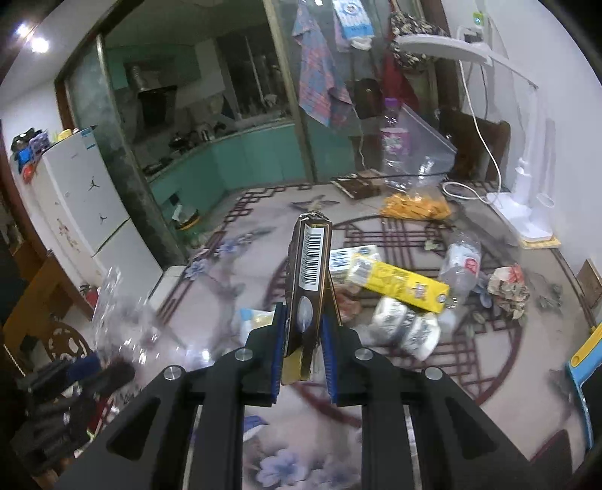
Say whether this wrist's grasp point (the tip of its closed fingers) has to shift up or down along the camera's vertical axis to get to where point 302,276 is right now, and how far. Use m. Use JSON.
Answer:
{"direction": "up", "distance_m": 0.026}

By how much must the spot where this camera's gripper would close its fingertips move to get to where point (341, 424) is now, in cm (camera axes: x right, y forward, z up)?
(4.4, 7.5, -15.3)

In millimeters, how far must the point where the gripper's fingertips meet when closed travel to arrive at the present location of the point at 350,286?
169

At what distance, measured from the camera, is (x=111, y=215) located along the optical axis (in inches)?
49.71

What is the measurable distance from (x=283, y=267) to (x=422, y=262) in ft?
0.833

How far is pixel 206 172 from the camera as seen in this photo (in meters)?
2.453

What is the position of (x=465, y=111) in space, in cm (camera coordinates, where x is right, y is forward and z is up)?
(69.2, 65.0, 60.4)

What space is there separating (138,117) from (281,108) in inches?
69.41

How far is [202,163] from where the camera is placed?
2358mm

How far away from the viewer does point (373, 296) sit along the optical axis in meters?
0.334

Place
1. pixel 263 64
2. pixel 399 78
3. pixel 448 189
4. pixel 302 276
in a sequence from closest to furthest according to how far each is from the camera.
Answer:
pixel 302 276 → pixel 448 189 → pixel 399 78 → pixel 263 64

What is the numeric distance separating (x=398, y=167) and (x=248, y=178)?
102.47 inches

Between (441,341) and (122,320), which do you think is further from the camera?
(441,341)

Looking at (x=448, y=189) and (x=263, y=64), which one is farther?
(x=263, y=64)

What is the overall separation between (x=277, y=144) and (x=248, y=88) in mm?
1067

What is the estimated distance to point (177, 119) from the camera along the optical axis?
242.9 centimetres

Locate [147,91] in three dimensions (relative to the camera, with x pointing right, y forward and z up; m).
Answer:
(-1.627, 1.573, 1.719)

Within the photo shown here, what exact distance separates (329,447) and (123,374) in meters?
0.213

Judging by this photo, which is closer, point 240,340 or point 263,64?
point 240,340

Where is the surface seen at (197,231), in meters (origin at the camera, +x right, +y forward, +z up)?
(-0.953, 1.970, 0.213)

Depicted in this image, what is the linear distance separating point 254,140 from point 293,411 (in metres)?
2.716

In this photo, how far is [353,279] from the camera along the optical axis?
0.280 m

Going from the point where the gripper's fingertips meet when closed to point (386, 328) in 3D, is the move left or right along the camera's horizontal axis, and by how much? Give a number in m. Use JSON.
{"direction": "right", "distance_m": 0.098}

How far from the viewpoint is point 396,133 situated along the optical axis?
1.373 ft

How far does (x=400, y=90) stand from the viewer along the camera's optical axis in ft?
2.275

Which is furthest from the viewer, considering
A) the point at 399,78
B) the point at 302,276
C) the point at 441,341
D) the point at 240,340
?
the point at 399,78

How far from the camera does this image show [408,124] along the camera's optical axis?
407mm
